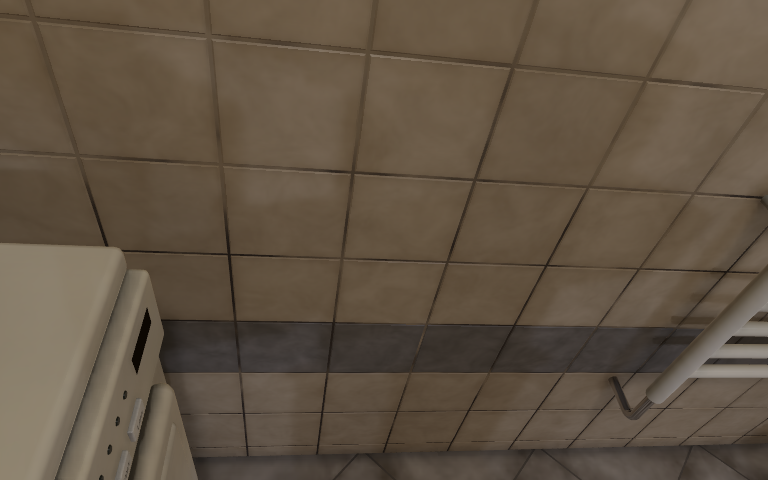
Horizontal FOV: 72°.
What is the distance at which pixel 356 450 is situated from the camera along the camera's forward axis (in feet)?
3.87

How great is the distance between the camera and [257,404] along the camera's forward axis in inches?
39.16

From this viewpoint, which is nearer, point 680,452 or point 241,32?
point 241,32

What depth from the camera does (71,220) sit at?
0.64 meters

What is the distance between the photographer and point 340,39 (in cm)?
50.5

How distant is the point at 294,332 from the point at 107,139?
407mm

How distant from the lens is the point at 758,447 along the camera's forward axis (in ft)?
4.45

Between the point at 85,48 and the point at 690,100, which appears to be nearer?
the point at 85,48

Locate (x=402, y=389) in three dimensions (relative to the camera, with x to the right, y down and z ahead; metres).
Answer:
(0.035, 0.284, 1.001)

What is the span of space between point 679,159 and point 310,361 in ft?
2.08

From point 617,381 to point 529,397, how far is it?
171mm

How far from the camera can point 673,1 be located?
50.6 centimetres

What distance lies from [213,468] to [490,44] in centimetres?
102.9

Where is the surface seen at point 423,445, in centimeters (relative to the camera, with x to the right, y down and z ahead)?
(9.0, 46.6, 119.2)

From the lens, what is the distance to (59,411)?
346mm

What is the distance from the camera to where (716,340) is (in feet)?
2.55

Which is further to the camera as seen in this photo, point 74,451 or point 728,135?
point 728,135

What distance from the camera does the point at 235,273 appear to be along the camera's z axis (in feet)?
2.39

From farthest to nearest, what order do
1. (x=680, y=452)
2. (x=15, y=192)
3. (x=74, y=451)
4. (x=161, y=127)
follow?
(x=680, y=452)
(x=15, y=192)
(x=161, y=127)
(x=74, y=451)

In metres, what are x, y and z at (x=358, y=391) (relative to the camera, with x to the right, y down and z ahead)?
(-0.048, 0.286, 0.992)

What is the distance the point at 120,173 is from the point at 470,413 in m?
0.82

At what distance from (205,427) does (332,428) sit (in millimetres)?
253

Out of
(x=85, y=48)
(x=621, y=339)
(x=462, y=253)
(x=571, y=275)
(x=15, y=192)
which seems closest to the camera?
(x=85, y=48)
